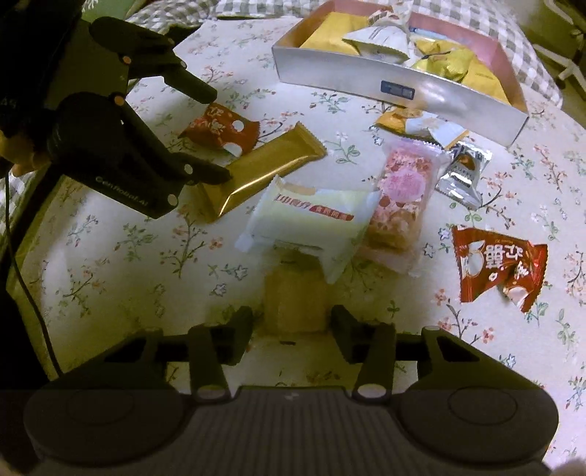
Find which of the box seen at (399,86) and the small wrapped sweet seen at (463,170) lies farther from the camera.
The box is more distant.

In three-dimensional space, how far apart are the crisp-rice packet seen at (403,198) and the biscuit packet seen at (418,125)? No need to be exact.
Approximately 8 centimetres.

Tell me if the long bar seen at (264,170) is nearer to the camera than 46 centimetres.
yes

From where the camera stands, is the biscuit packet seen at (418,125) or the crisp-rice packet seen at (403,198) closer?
The crisp-rice packet is nearer the lens.

